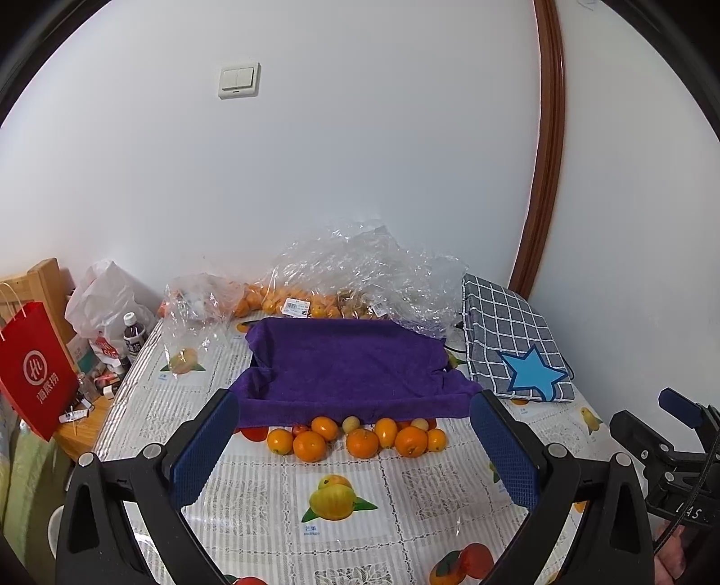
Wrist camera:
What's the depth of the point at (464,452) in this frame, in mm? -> 339 mm
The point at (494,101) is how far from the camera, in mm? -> 491 mm
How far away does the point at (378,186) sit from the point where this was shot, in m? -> 0.590 m
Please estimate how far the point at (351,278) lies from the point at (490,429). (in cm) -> 54.1 cm
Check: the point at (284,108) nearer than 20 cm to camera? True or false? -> false
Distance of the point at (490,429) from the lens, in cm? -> 9.0 cm
